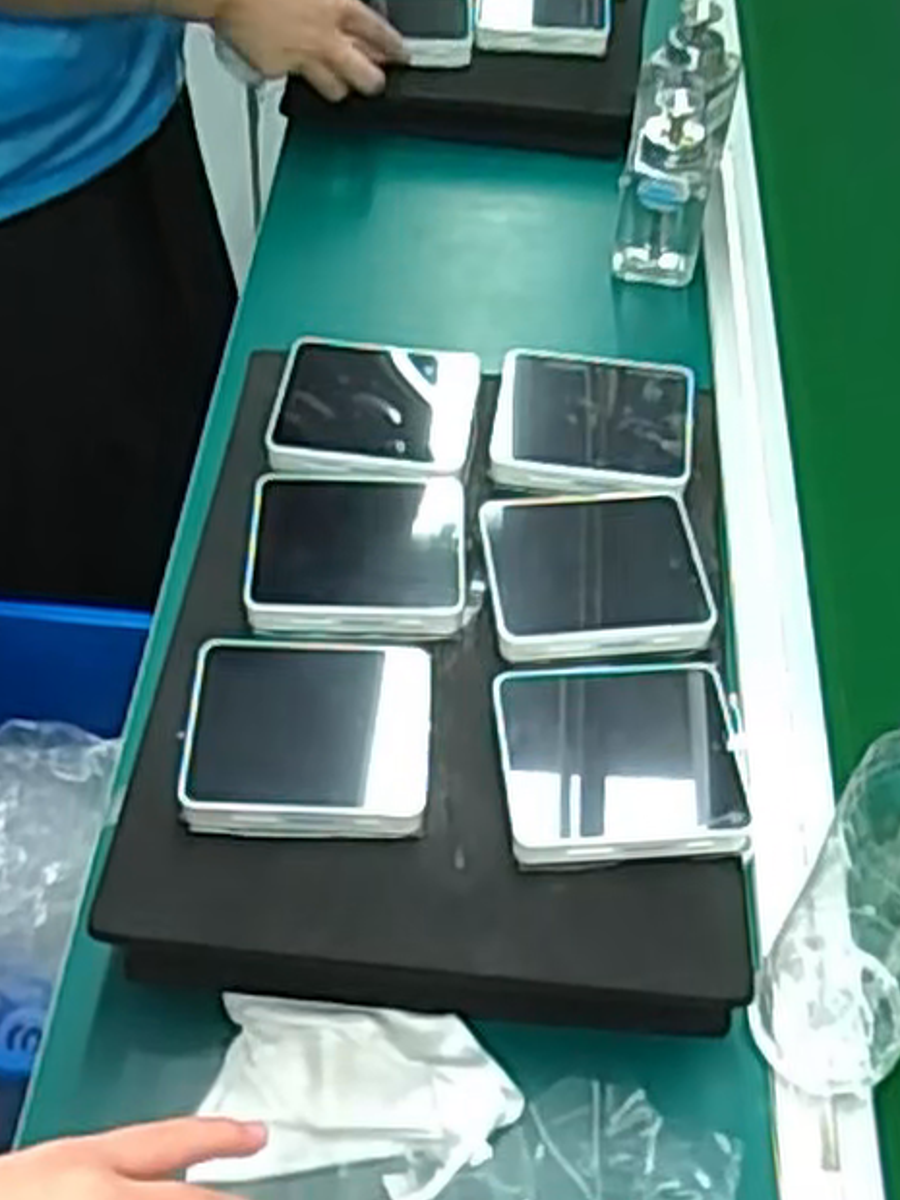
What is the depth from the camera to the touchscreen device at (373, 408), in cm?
70.6
